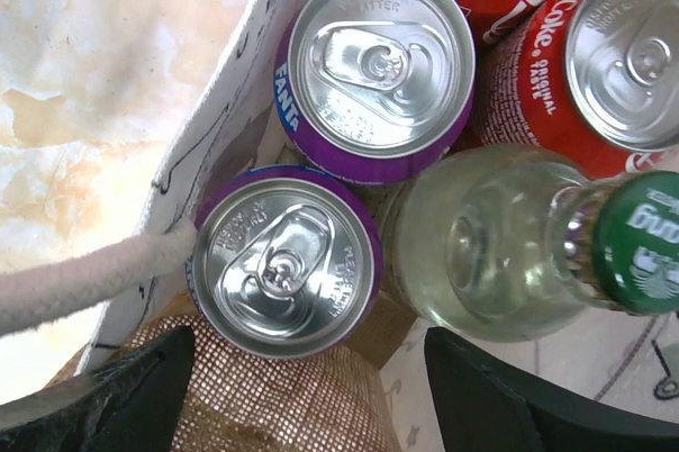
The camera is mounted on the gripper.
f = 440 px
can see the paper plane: False.
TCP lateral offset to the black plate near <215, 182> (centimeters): Black plate not visible.
red can (x, y): <612, 79>
